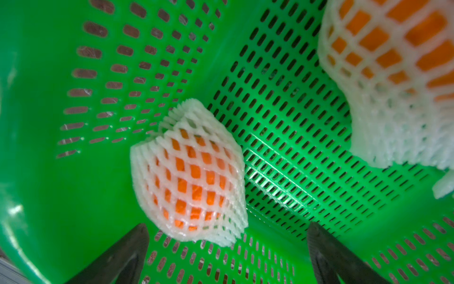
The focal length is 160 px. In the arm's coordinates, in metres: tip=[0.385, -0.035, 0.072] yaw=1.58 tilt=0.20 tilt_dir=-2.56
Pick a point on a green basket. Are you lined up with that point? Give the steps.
Green basket: at (103, 63)
Spot straight below the gripper: (227, 224)
Offset right in the picture ~ -0.044 m
Offset up in the picture ~ 0.085 m
Picture right, in the arm's axes = (cos(yaw), sin(yaw)) = (cos(1.58), sin(1.58)) = (-0.009, 1.000)
Picture up, in the arm's axes = (-sin(yaw), cos(yaw)) = (-1.000, -0.009)
Move = offset right * picture right + offset up * picture up = -0.044 * (-0.009, 1.000) + 0.085 * (-1.000, -0.009) = (-0.085, -0.045) m
Target = tip + move = (0.385, -0.035) + (-0.085, -0.045) = (0.300, -0.080) m
Length of the move = sqrt((-0.085)**2 + (-0.045)**2) = 0.096 m
Lined up (within 0.02 m)? 0.096 >= 0.02, so no
